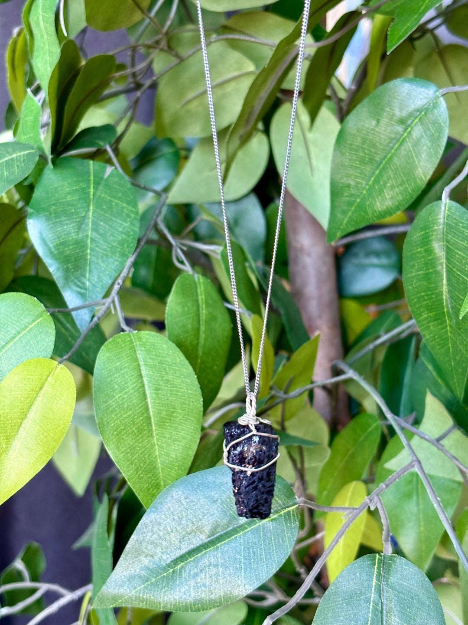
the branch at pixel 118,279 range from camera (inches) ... 10
